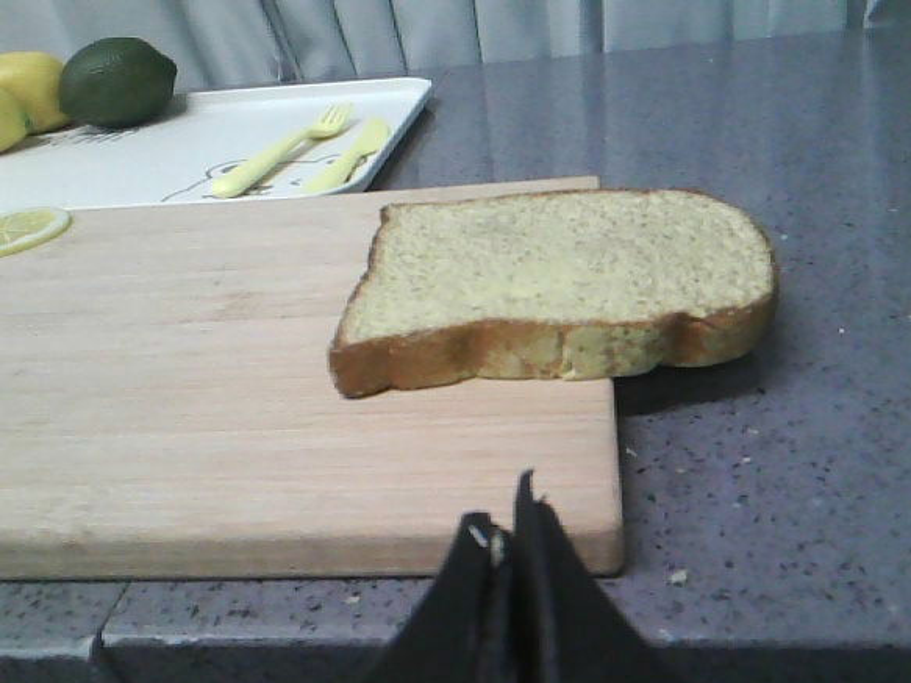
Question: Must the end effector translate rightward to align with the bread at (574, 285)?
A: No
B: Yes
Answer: B: Yes

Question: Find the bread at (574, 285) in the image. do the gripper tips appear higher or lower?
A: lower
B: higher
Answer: A: lower

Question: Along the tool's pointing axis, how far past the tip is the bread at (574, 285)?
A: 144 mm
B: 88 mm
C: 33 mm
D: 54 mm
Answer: A: 144 mm

